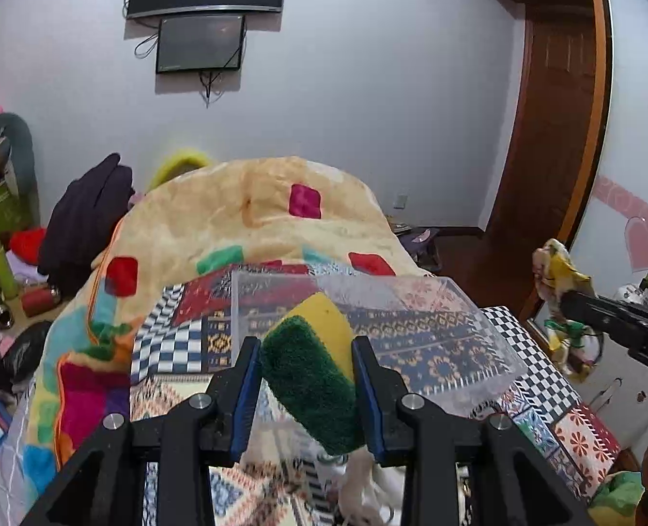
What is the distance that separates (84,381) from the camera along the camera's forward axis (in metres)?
0.311

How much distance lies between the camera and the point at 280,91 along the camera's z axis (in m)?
1.278

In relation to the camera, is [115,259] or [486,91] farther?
[486,91]

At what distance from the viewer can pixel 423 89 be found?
4.863ft

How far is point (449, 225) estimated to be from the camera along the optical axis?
6.959 feet

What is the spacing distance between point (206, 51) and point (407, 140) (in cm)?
121.4

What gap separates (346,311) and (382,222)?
521mm

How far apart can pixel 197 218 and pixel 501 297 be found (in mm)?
1677

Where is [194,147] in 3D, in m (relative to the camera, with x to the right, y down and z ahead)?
(-0.630, -0.576, 1.291)

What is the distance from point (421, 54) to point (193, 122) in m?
1.312

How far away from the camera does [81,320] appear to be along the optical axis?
1.320 ft

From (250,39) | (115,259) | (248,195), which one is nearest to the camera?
(115,259)

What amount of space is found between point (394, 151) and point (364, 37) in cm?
70.4

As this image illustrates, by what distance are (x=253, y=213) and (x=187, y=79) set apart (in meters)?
0.979

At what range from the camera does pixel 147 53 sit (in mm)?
946

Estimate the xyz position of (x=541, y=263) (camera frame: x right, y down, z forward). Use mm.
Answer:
(148, -1, 163)

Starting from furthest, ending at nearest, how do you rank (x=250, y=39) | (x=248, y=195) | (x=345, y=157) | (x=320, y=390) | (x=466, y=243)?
(x=466, y=243) → (x=345, y=157) → (x=250, y=39) → (x=248, y=195) → (x=320, y=390)

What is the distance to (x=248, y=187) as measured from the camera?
681 mm

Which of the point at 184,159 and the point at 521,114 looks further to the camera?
the point at 521,114

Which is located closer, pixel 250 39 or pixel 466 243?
pixel 250 39

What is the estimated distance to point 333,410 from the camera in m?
0.098

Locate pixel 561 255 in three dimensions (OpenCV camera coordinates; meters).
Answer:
(0.152, -0.006, 0.145)

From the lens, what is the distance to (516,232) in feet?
6.038
